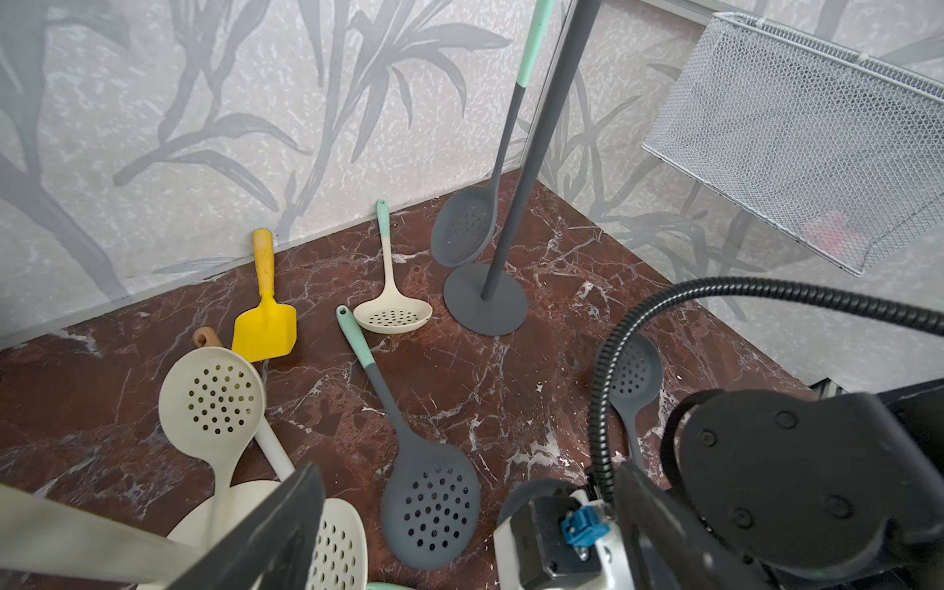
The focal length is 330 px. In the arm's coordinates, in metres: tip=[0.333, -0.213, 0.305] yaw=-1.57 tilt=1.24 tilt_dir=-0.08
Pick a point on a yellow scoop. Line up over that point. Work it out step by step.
Yellow scoop: pixel (267, 330)
Going straight down, the gripper lands at: (401, 583)
Error right in the image ~ -0.196 m
Error up in the image ~ 0.221 m
Image right, in the arm's axes = (cos(yaw), sin(yaw)) = (cos(-1.57), sin(-1.57)) = (0.001, -1.000)
Image up, in the arm's axes = (-sin(yaw), cos(yaw)) = (1.000, 0.001)
Move = error right * image right + error up * image up = -0.196 * (0.001, -1.000) + 0.221 * (1.000, 0.001) = (0.221, 0.196) m
Target = tip + move = (0.333, -0.213) + (0.221, 0.196) = (0.554, -0.017) m
Length of the move = sqrt(0.221**2 + 0.196**2) = 0.295 m
Lined up already (within 0.02 m)? 0.295 >= 0.02, so no
